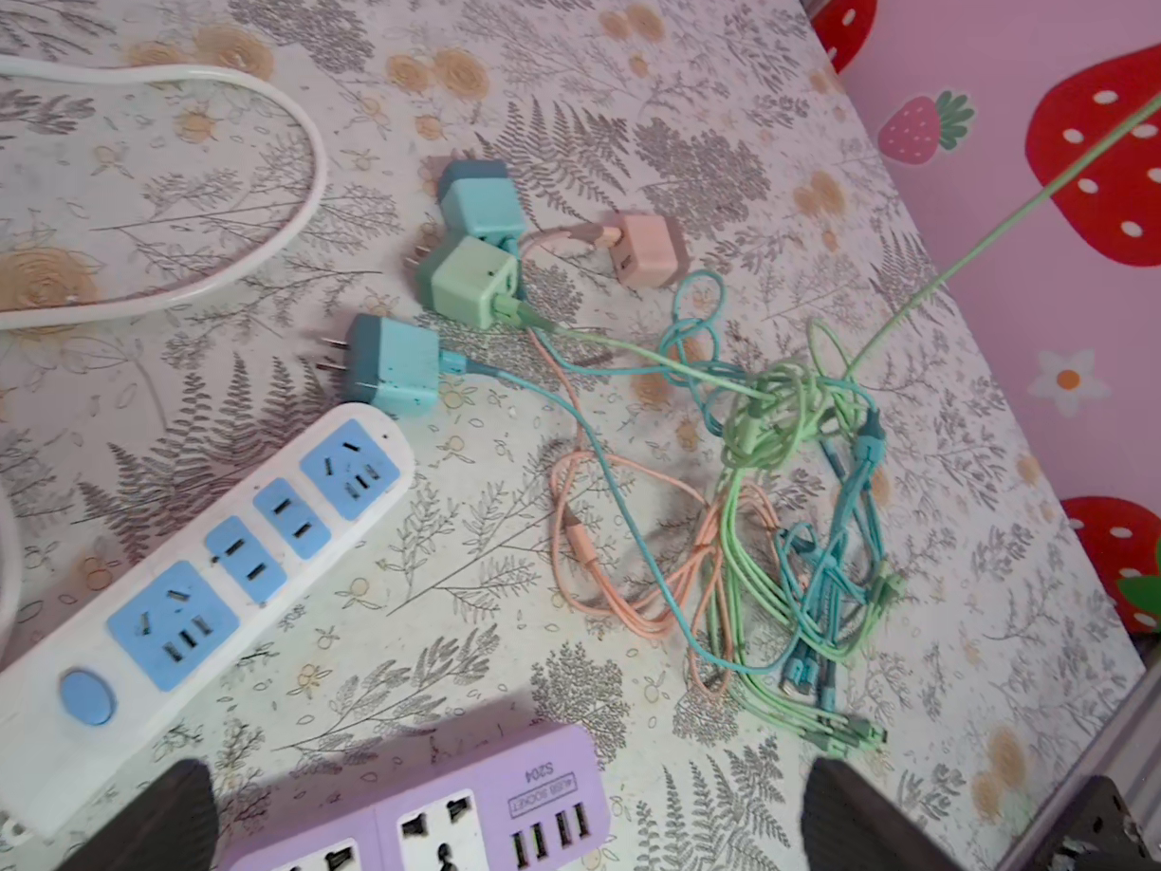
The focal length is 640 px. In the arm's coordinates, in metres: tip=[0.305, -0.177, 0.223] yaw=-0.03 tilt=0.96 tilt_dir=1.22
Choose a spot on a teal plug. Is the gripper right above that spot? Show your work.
Teal plug: at (392, 367)
Spot straight below the gripper: (319, 747)
Gap right in the picture ≈ 0.011 m
Gap up in the picture ≈ 0.157 m
Picture right, in the arm's axes = (cos(yaw), sin(yaw)) = (cos(-0.03), sin(-0.03)) = (1.000, -0.030)
Picture up, in the arm's axes = (-sin(yaw), cos(yaw)) = (0.030, 1.000)
Move = gap right × picture right + gap up × picture up = 0.011 × (1.000, -0.030) + 0.157 × (0.030, 1.000) = (0.016, 0.157) m
Goal = tip + move = (0.305, -0.177) + (0.016, 0.157) = (0.321, -0.020) m
Distance to move = √(0.016² + 0.157²) = 0.158 m
Lined up (within 0.02 m)? 0.158 ≥ 0.02, so no
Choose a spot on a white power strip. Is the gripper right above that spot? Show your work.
White power strip: at (94, 692)
Spot straight below the gripper: (319, 747)
Gap right in the picture ≈ -0.083 m
Gap up in the picture ≈ 0.019 m
Picture right, in the arm's axes = (cos(yaw), sin(yaw)) = (cos(-0.03), sin(-0.03)) = (1.000, -0.030)
Picture up, in the arm's axes = (-sin(yaw), cos(yaw)) = (0.030, 1.000)
Move = gap right × picture right + gap up × picture up = -0.083 × (1.000, -0.030) + 0.019 × (0.030, 1.000) = (-0.082, 0.021) m
Goal = tip + move = (0.305, -0.177) + (-0.082, 0.021) = (0.223, -0.156) m
Distance to move = √((-0.082)² + 0.021²) = 0.085 m
Lined up (within 0.02 m)? 0.085 ≥ 0.02, so no
